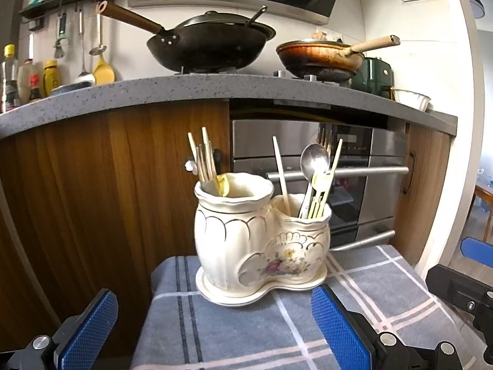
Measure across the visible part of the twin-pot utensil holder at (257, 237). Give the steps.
Physical span: about 14.6 cm
Edges: (261, 297), (263, 177)
Span in the image = sqrt((263 - 261)^2 + (297 - 177)^2) = 120 px
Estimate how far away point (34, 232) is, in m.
0.40
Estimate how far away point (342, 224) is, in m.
0.61
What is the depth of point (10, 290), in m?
0.34
